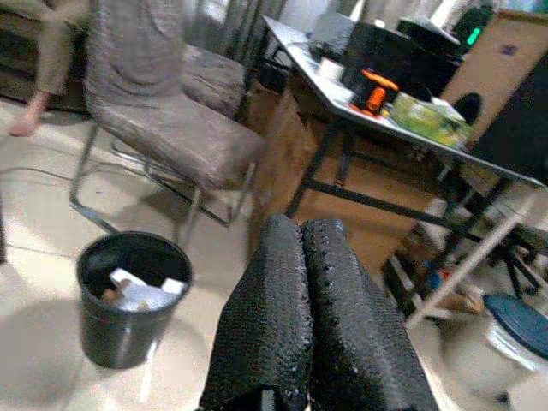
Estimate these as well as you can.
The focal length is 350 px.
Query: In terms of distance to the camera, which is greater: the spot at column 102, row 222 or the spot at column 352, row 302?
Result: I'd go with the spot at column 102, row 222.
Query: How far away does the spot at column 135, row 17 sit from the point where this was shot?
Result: Somewhere near 92.3 centimeters.
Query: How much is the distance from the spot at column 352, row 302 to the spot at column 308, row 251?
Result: ~1.7 centimeters
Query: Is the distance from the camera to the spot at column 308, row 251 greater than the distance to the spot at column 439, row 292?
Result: No
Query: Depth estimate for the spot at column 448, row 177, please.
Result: Depth: 106.1 centimeters.
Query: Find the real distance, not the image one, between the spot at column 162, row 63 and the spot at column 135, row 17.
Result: I'd say 15.7 centimeters.
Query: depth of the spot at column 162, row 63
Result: 106.2 centimeters from the camera.
